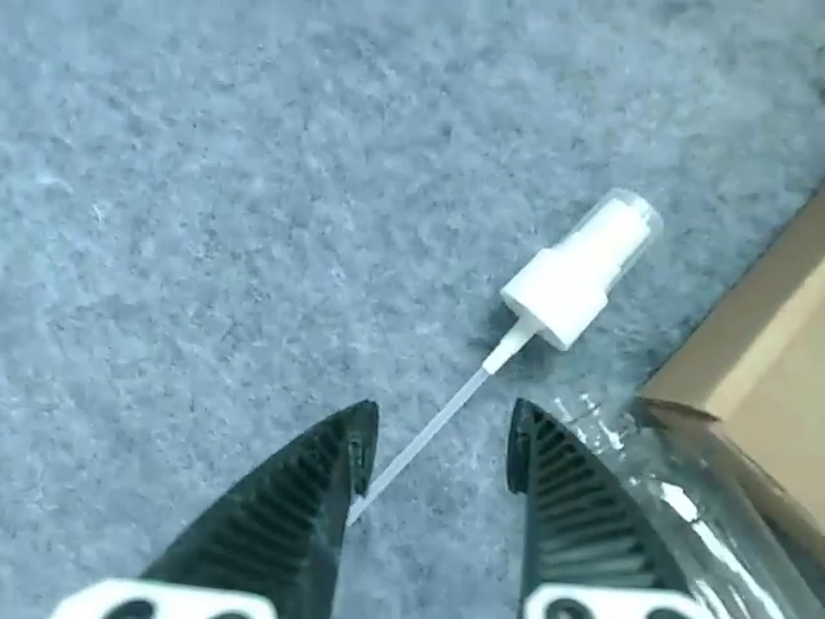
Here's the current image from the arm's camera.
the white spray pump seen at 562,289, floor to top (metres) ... 0.020
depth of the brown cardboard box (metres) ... 0.115
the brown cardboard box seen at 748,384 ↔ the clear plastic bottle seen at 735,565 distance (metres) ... 0.063
